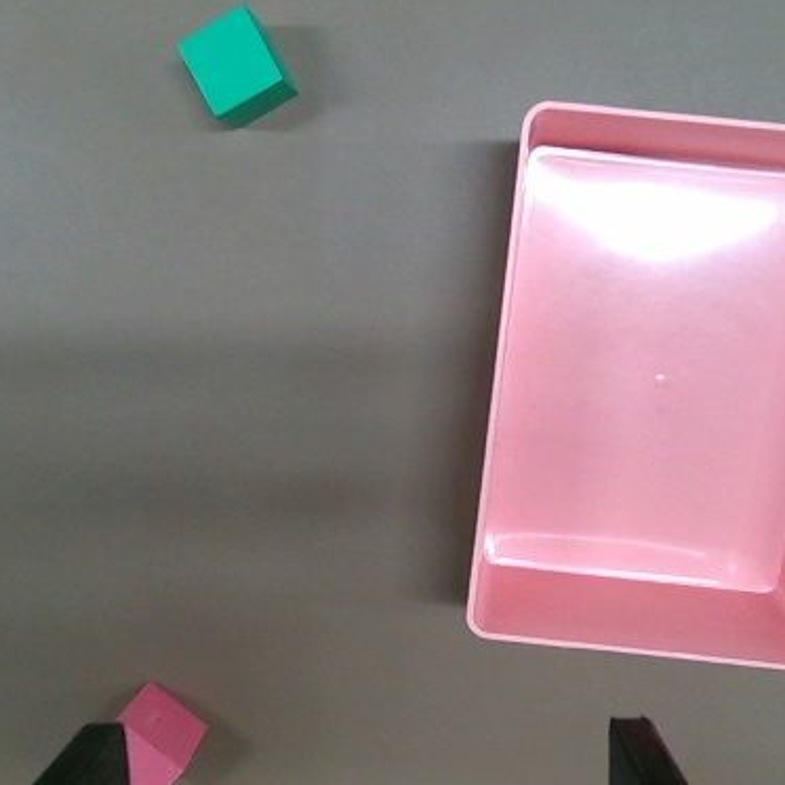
Measured from the fingertips, the green cube located at [234, 64] is 448 millimeters away.
